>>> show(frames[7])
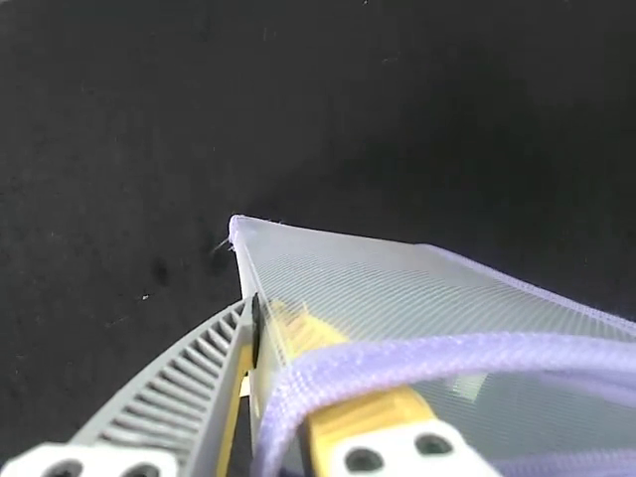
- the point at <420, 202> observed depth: 300 mm
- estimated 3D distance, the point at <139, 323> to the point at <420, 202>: 205 mm
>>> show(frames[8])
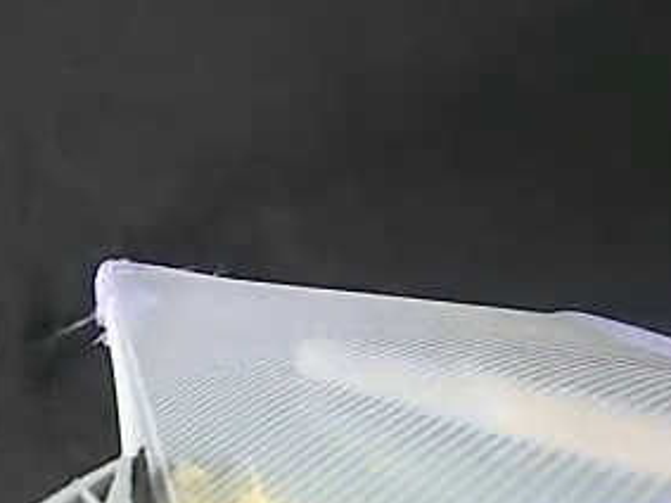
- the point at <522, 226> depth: 298 mm
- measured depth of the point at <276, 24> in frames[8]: 303 mm
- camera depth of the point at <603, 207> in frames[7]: 295 mm
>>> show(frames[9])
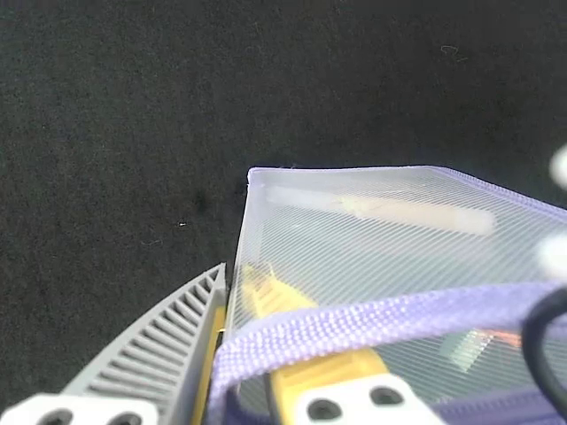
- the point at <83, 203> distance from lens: 279 mm
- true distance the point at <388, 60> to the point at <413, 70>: 18 mm
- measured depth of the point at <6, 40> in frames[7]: 319 mm
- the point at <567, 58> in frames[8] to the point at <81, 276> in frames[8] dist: 148 mm
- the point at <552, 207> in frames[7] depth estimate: 296 mm
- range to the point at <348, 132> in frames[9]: 277 mm
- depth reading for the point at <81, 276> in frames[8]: 296 mm
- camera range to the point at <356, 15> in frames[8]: 304 mm
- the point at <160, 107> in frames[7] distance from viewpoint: 312 mm
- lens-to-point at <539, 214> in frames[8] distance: 298 mm
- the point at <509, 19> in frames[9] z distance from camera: 276 mm
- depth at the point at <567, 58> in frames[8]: 304 mm
